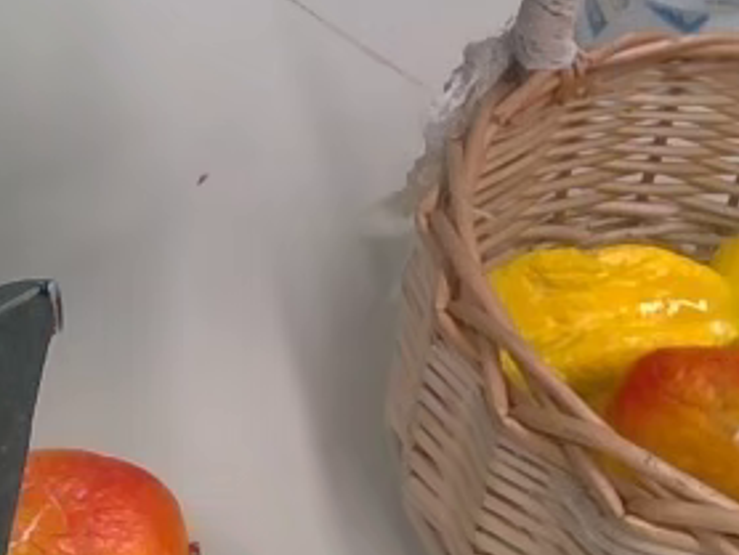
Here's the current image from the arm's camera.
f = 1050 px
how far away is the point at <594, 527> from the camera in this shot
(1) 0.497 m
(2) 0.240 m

(2)

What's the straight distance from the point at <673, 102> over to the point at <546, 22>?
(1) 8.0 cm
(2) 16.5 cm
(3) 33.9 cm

(1)

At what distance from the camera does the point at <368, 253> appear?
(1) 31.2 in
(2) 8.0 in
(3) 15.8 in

(3)

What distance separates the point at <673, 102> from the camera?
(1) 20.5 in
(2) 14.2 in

(2)

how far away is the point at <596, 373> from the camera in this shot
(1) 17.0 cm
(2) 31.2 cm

(2)

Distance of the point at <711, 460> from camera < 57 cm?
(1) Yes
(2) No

(1)

